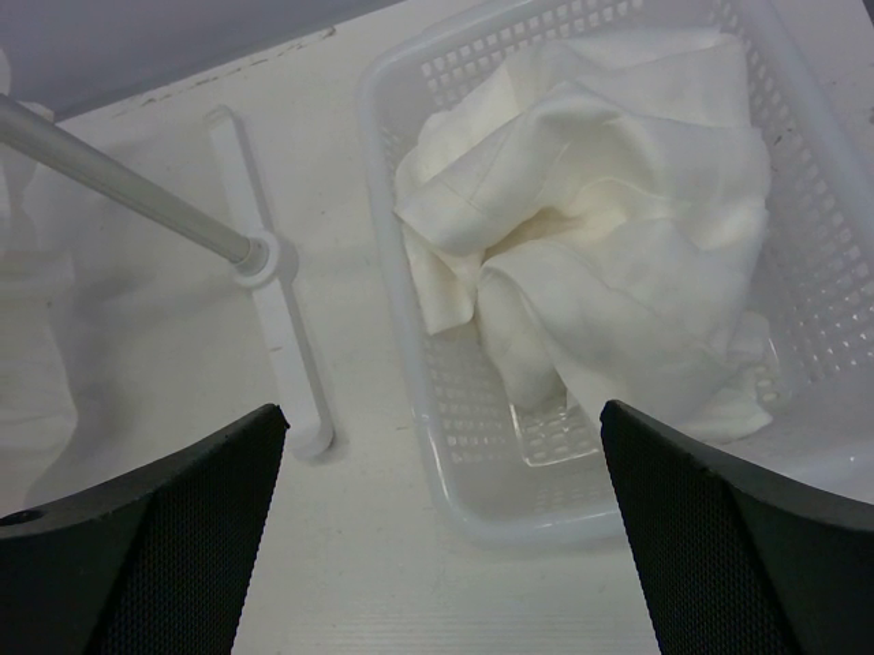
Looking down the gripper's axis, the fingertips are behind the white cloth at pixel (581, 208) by 7.5 inches.
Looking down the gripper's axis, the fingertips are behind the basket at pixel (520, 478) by 3.0 inches.
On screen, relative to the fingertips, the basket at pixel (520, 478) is lower.
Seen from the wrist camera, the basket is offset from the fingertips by 2.0 inches to the right.
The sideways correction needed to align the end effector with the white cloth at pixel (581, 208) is 3.3 inches to the right.
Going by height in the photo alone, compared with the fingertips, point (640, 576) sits lower.
